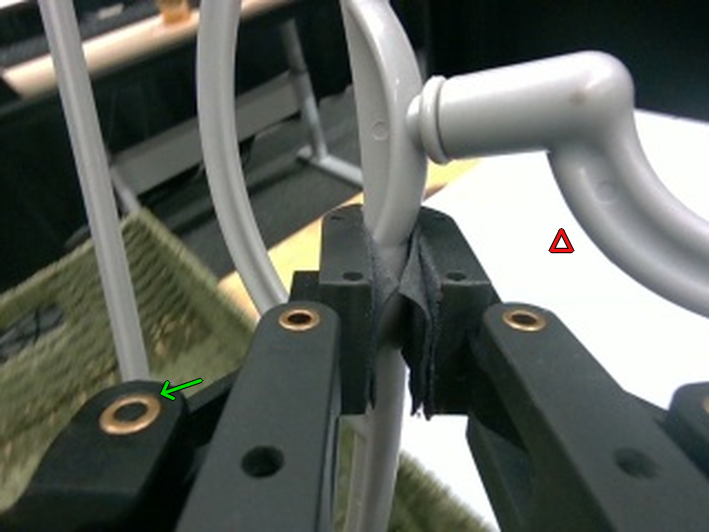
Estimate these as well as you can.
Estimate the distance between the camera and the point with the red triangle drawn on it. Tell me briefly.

Maybe 43.7 cm.

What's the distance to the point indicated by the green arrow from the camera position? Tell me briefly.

Somewhere near 6.4 cm.

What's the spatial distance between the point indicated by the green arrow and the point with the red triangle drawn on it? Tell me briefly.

The distance is about 43.2 cm.

